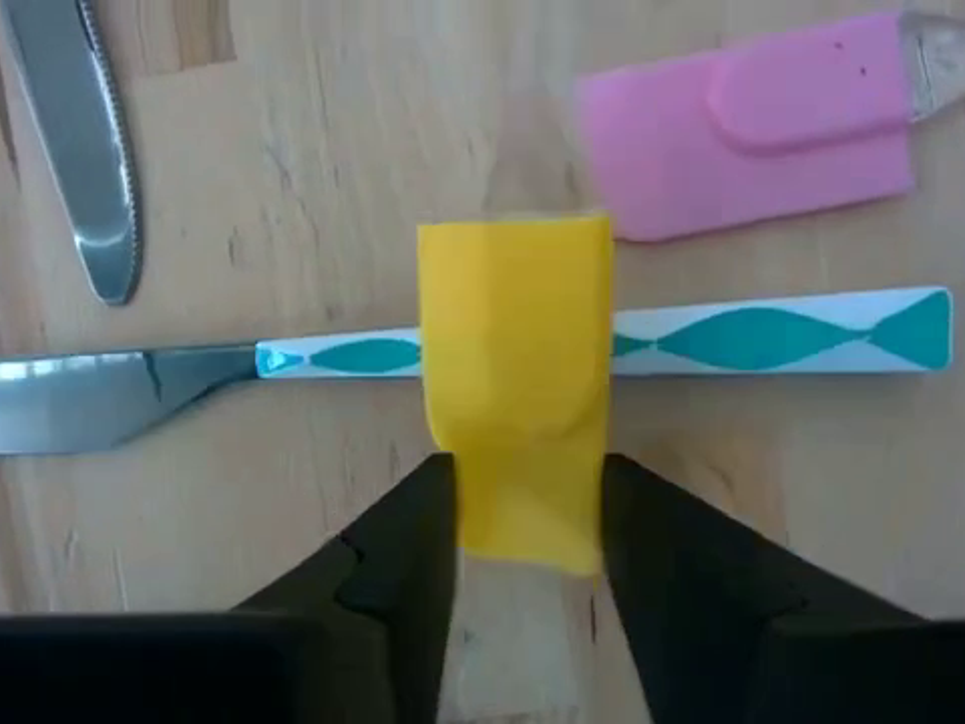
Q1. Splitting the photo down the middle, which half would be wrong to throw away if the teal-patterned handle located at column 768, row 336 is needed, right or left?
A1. Right.

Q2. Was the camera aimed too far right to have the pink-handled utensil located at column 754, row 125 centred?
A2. No.

